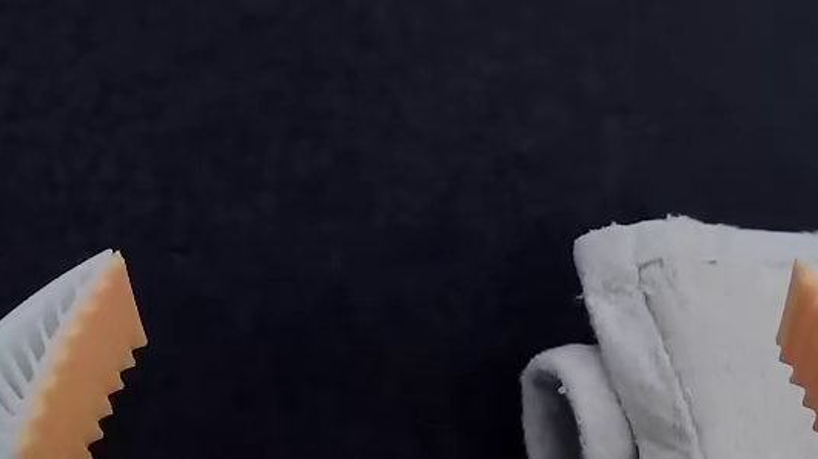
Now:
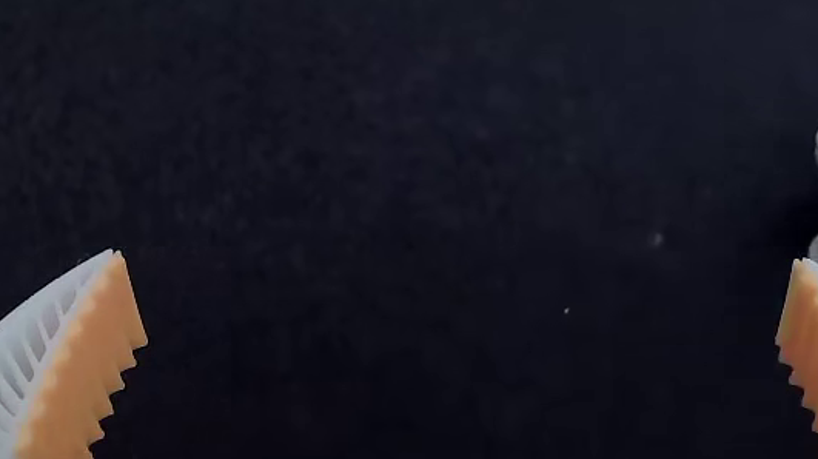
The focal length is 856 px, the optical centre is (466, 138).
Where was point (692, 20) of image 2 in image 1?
[731, 46]
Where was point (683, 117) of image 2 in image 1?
[717, 145]
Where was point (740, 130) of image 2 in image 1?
[770, 161]
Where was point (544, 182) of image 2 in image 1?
[580, 203]
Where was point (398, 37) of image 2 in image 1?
[444, 45]
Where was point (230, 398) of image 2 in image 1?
[260, 404]
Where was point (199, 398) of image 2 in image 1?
[229, 402]
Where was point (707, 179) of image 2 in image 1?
[736, 209]
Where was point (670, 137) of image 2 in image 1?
[704, 165]
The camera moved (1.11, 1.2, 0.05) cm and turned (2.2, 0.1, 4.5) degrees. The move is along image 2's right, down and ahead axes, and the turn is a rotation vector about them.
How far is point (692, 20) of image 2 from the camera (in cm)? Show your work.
Match in image 1: (731, 46)
Lens distortion: too large to triangulate
Depth by eye ≈ 27.8 cm
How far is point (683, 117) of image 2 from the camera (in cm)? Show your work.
Match in image 1: (717, 145)
Lens distortion: too large to triangulate
Depth by eye ≈ 25.3 cm
